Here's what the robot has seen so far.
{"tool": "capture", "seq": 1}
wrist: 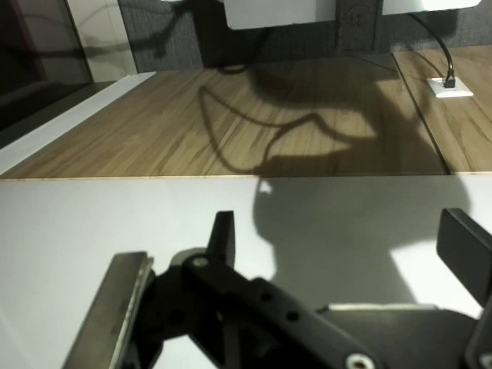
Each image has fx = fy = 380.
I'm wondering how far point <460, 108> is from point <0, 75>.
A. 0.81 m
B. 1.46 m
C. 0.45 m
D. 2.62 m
B
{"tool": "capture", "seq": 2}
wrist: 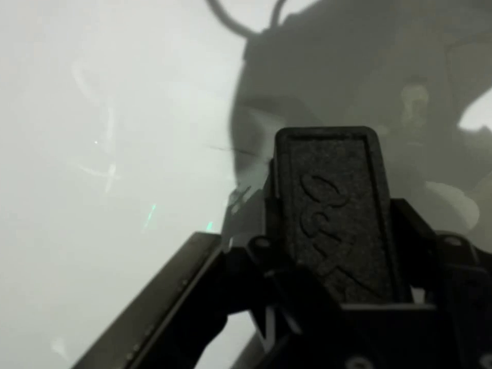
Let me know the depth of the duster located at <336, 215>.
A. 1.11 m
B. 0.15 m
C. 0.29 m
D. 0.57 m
B
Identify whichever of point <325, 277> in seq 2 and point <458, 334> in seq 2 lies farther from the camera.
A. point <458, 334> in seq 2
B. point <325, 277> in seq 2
B
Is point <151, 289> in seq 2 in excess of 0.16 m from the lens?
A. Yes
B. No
B
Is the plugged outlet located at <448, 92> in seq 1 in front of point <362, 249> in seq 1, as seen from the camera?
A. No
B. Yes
A
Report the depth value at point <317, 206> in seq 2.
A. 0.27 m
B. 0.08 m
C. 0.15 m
C
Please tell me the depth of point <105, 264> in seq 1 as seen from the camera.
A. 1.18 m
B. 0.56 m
B
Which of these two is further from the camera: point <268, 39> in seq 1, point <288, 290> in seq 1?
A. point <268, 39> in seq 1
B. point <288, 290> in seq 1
A
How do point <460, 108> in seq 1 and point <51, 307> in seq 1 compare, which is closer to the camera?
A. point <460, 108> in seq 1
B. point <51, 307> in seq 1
B
